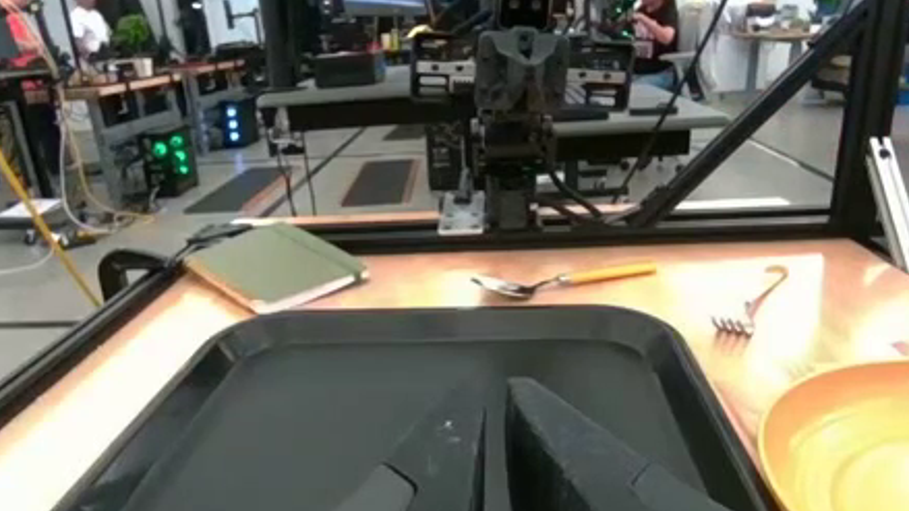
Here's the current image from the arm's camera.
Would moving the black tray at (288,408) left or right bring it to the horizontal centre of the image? Right
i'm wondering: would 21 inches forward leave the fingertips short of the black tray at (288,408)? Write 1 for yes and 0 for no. 0
